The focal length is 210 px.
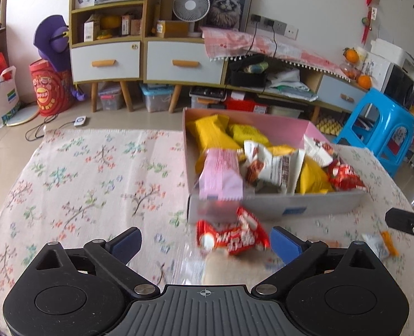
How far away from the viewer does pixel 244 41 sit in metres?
0.840

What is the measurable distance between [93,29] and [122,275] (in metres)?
1.094

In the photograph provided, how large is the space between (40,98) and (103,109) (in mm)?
442

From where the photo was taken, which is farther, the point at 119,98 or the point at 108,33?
the point at 119,98

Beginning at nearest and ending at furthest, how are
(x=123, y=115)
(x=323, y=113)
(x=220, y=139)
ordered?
(x=220, y=139) < (x=123, y=115) < (x=323, y=113)

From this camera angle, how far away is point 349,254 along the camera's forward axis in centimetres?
7.1

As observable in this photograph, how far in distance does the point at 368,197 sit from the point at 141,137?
425 millimetres

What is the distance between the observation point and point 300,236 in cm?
22.1

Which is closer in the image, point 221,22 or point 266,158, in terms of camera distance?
point 266,158

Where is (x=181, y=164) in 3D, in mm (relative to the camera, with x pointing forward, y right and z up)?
(294, -36, 5)

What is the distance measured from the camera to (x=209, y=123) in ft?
0.979

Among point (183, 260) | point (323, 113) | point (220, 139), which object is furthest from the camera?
point (323, 113)

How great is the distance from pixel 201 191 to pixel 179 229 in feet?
0.189

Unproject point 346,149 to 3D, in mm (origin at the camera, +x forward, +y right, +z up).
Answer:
(415, 334, 48)

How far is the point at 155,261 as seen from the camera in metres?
0.185

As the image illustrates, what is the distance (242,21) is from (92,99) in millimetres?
938

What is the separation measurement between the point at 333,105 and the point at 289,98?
31.8 cm

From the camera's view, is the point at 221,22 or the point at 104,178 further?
the point at 221,22

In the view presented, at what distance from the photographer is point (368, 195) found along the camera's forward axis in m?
0.302

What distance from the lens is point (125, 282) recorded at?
0.198 ft

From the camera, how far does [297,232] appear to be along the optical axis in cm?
22.5

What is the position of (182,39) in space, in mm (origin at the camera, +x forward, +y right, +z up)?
(796, -107, 578)

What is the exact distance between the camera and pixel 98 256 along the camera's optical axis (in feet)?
0.245
